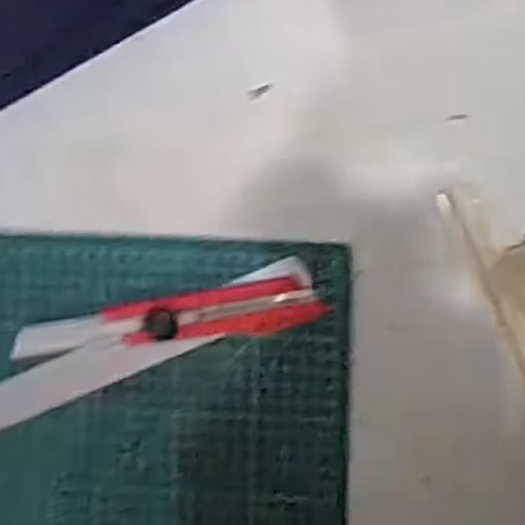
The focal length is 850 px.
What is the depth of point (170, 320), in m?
0.52
